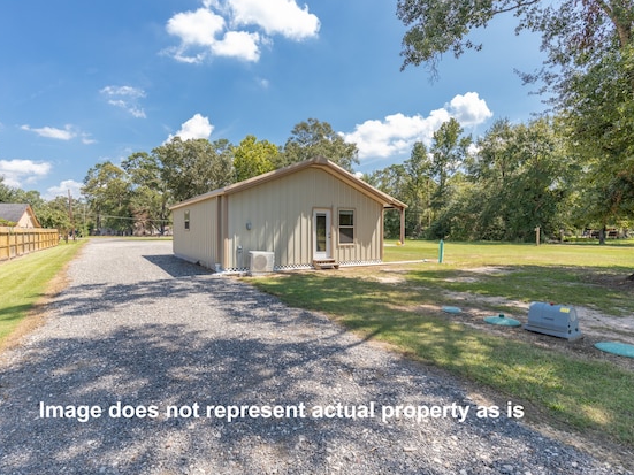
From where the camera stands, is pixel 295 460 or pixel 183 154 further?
pixel 183 154

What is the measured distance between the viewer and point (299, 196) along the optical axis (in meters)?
11.2

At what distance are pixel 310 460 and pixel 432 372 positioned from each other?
1.81 metres

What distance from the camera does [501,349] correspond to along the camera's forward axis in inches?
161

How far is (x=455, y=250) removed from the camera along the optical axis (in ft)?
67.7

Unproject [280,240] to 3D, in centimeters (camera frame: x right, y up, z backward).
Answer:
(-124, -11, -1100)

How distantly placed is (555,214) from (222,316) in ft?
104

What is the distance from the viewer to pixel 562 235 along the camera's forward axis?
101 feet

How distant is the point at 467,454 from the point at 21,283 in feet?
33.6

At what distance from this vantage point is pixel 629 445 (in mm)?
2324

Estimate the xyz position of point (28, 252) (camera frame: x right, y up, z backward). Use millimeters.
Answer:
(-16603, -856, -18276)

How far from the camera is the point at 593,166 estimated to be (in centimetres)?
967

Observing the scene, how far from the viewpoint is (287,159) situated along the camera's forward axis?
39320 millimetres

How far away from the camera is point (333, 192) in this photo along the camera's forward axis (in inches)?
466

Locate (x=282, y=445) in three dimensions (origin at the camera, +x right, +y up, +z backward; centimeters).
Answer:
(-23, -138, -222)

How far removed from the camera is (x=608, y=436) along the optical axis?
2418 millimetres

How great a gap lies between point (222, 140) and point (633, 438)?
161ft

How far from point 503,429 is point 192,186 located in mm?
40585

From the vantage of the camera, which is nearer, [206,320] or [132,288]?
[206,320]

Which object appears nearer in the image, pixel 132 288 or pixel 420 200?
pixel 132 288

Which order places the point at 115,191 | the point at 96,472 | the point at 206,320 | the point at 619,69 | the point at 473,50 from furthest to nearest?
1. the point at 115,191
2. the point at 473,50
3. the point at 619,69
4. the point at 206,320
5. the point at 96,472

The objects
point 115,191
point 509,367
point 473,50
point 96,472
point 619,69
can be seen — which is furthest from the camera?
point 115,191

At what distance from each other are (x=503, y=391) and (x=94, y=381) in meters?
3.74
